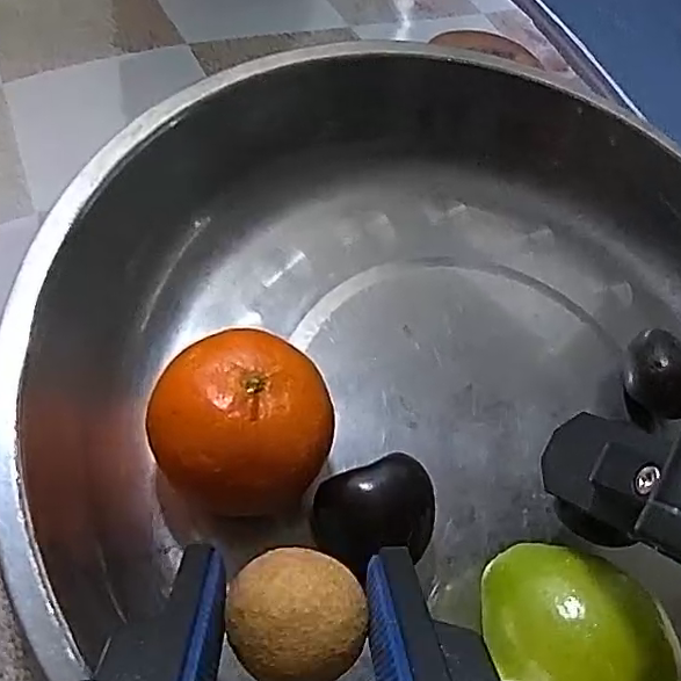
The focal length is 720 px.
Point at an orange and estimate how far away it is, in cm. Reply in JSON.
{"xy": [239, 412], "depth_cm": 13.7}
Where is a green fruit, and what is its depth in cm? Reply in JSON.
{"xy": [567, 627], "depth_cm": 12.8}
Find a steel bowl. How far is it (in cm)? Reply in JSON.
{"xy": [451, 229], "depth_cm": 20.9}
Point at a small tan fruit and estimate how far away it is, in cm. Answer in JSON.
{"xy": [297, 606], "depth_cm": 11.0}
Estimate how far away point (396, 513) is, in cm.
14.7
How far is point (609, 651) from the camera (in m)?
0.12
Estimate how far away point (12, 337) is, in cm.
13.8
